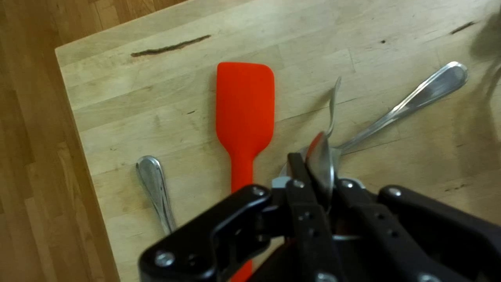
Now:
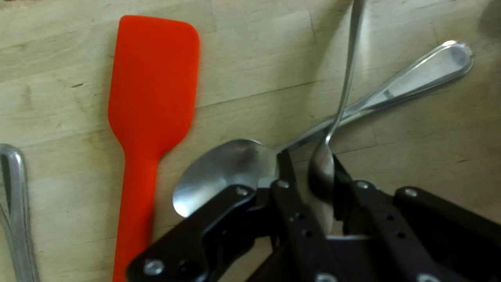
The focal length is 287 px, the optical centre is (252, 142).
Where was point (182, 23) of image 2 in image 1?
[261, 65]
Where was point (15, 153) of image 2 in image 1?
[154, 161]
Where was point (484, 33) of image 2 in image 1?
[473, 56]
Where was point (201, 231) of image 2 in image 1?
on the gripper
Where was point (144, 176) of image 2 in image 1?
[245, 170]
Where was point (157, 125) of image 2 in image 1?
[251, 136]
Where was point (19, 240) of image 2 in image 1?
[166, 217]
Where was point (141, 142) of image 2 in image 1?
[241, 148]
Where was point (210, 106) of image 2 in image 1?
[284, 120]
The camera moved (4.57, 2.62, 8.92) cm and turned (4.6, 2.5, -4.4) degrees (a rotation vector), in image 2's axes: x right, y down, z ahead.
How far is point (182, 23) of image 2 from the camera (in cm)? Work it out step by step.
Same point in image 1: (261, 65)
Lens distortion: small
With the camera's turn undone = (261, 65) rotated by (-4.6, -2.5, 4.4) degrees = (253, 90)
Shift in x = 253 - 182 = 71 px
Pixels from centre = 253 - 252 = 1 px
Depth = (focal length * move right - pixels from centre * move ahead) / shift = (287 * 4.57 - 1 * 8.92) / 71 = (1311.59 - 8.92) / 71 = 1302.67 / 71 = 18.3 cm
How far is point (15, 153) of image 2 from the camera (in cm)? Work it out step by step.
Same point in image 1: (154, 161)
Lens distortion: small
With the camera's turn undone = (154, 161) rotated by (-4.6, -2.5, 4.4) degrees = (137, 177)
Shift in x = 137 - 15 = 122 px
Pixels from centre = 137 - 252 = -115 px
Depth = (focal length * move right - pixels from centre * move ahead) / shift = (287 * 4.57 - (-115) * 8.92) / 122 = (1311.59 - (-1025.8)) / 122 = 2337.39 / 122 = 19.2 cm
